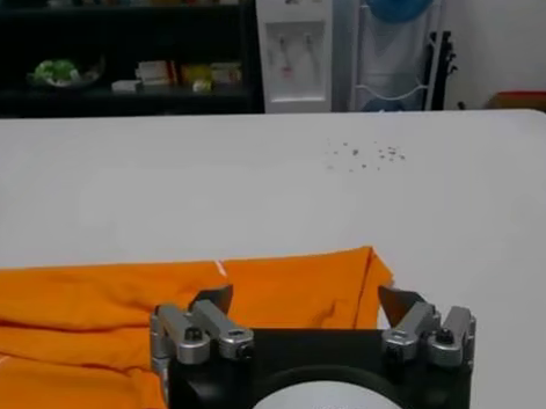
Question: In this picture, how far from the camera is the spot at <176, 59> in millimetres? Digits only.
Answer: 1957

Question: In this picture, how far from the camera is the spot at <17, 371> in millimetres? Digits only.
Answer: 315

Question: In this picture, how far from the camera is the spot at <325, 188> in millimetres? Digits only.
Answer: 503

